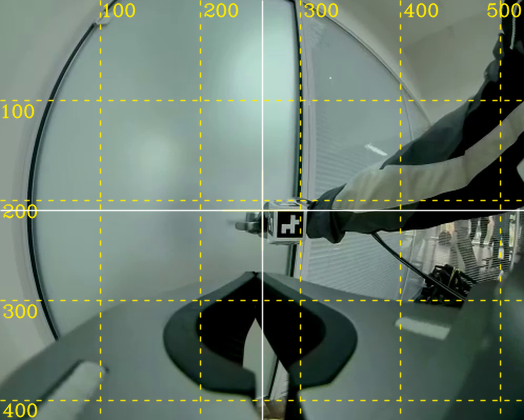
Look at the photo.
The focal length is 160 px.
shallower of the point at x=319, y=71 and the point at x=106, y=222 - The point at x=106, y=222.
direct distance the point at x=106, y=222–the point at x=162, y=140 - 0.267 metres.
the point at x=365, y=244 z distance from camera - 0.699 metres.
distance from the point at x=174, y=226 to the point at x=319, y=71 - 0.803 metres.
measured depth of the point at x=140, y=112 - 0.320 metres.
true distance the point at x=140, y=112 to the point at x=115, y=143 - 0.109 metres.
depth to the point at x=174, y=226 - 0.388 metres.
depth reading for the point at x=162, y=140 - 0.355 metres.
